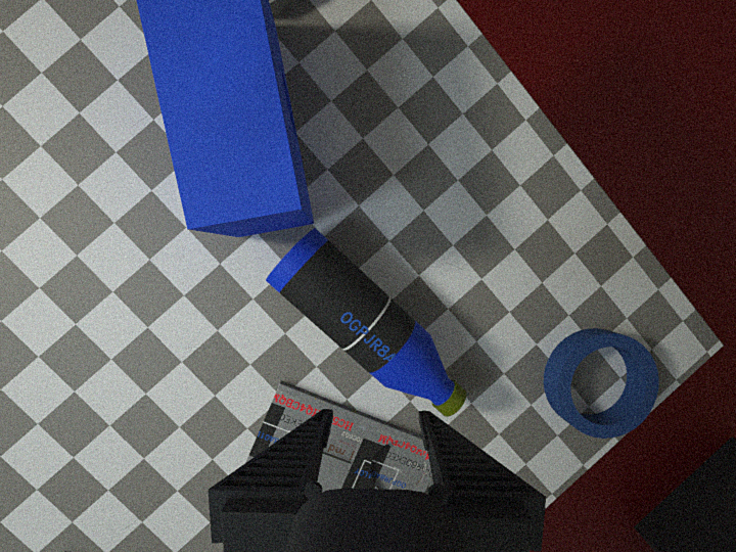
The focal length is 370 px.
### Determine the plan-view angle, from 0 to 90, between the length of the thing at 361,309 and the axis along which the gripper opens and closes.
about 43°

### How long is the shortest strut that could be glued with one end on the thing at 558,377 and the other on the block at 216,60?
about 0.267 m

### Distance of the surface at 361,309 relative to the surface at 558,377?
about 0.205 m

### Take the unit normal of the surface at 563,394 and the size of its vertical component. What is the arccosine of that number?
about 2°

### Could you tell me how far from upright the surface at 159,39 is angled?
about 90°

